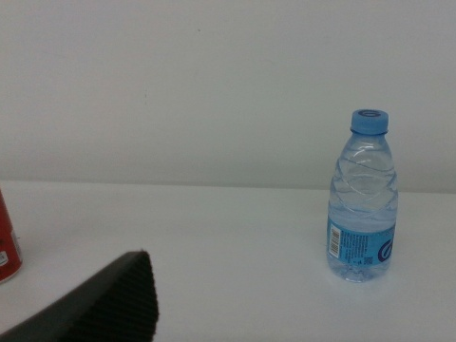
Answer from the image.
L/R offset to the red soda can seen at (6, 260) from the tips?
It comes to 28.3 centimeters to the left.

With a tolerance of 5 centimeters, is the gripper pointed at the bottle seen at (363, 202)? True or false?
false

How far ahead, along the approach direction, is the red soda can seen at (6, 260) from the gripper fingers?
The red soda can seen at (6, 260) is 25.6 centimeters ahead.

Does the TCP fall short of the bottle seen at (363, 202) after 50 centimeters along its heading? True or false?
false

